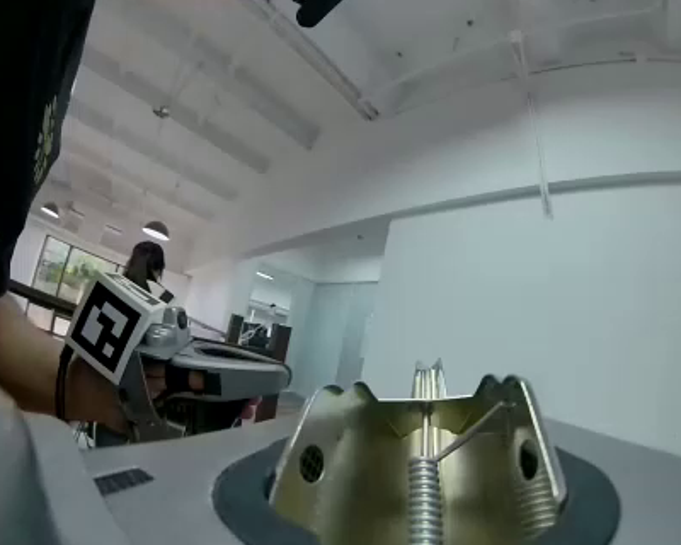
The distance from the camera to the spot at pixel (286,319) comes out to 17.5ft.
A string stretched from the spot at pixel (448,246) to the spot at pixel (361,74) would measure 6.2ft.
Out of the spot at pixel (356,283) and the spot at pixel (361,74), closest to the camera is the spot at pixel (361,74).
